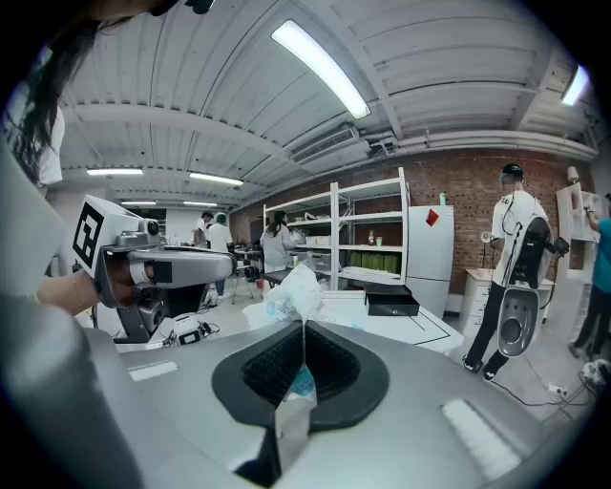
distance from point (x=190, y=180) to point (x=342, y=208) (m) = 4.39
distance point (x=272, y=180) to point (x=210, y=192) (m) = 2.61
point (x=276, y=195)–point (x=213, y=207) distance (m) = 3.14
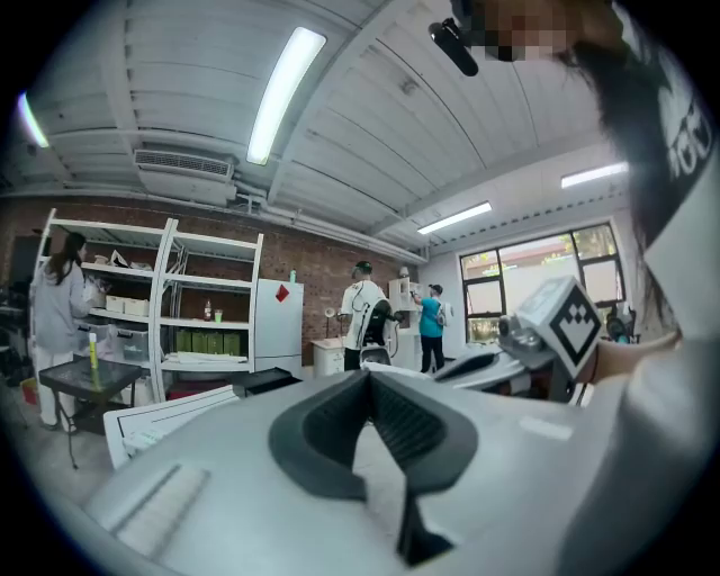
distance from point (x=348, y=204) to point (x=327, y=276) (m) = 1.28
distance point (x=504, y=295) to point (x=254, y=281) (m) = 4.64
point (x=354, y=251)–point (x=377, y=403) distance (m) = 3.41
